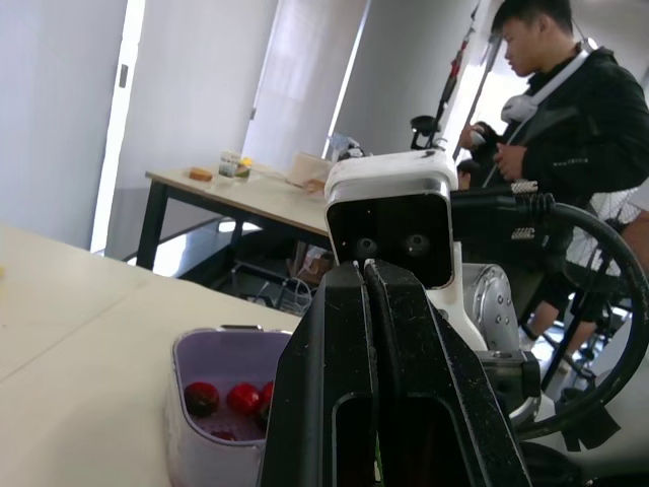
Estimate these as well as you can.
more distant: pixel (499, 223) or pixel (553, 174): Pixel (553, 174).
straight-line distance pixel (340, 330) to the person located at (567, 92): 117.7cm.
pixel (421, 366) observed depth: 6.0cm.
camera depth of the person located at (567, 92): 99.7cm.
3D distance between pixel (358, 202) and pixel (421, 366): 8.6cm.
